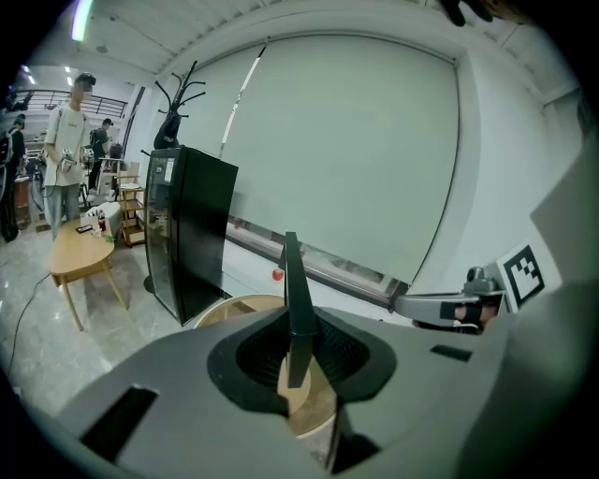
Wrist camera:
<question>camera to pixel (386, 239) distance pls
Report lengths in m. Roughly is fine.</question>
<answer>Pixel (386, 239) sits about 0.78 meters away.</answer>
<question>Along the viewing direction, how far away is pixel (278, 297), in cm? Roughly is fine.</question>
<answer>Maybe 71 centimeters.</answer>
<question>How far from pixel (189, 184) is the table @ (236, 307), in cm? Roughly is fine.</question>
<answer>Estimated: 62 centimeters.</answer>
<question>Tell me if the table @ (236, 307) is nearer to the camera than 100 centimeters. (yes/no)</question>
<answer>yes</answer>
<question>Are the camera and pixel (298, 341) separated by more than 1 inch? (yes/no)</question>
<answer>yes</answer>
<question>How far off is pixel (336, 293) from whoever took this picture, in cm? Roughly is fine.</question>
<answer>That's 100 centimeters.</answer>
